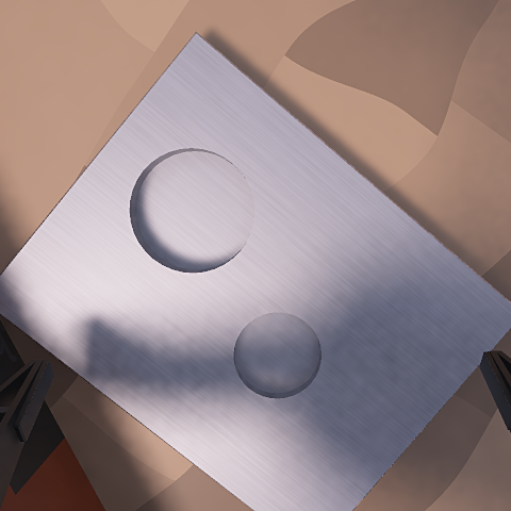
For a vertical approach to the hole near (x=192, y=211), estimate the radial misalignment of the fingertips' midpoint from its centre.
42 mm
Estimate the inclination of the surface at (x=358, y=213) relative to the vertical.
90 deg
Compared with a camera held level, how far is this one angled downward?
85 deg
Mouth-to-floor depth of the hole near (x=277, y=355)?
5 mm
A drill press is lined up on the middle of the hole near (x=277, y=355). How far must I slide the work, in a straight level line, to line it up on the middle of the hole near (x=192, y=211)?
47 mm
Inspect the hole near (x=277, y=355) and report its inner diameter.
25 mm
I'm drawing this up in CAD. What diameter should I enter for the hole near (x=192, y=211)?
34 mm
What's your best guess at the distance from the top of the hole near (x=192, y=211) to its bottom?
8 mm
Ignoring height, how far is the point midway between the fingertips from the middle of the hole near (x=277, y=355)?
4 mm
